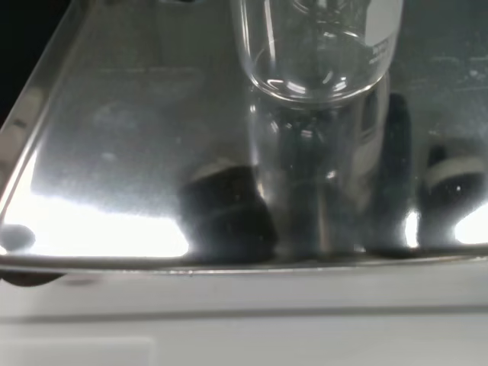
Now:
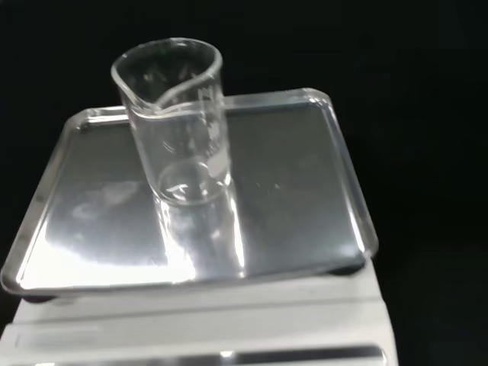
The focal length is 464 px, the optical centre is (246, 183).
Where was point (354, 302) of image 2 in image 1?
out of view
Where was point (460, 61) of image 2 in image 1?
out of view
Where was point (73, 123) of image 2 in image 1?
out of view
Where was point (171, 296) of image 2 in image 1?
[300, 279]
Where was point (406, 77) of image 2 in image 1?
out of view
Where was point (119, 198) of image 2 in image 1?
[175, 93]
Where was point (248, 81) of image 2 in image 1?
out of view
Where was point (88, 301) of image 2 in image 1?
[129, 281]
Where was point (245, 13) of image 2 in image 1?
out of view
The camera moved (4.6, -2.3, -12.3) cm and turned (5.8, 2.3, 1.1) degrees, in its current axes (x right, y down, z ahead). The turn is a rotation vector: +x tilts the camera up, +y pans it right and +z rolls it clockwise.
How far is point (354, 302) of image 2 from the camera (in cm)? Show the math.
Same point in image 1: out of view, so can't triangulate
Estimated depth ≈ 21.8 cm
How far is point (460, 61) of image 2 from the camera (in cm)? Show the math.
Same point in image 1: out of view, so can't triangulate
Estimated depth ≈ 42.8 cm
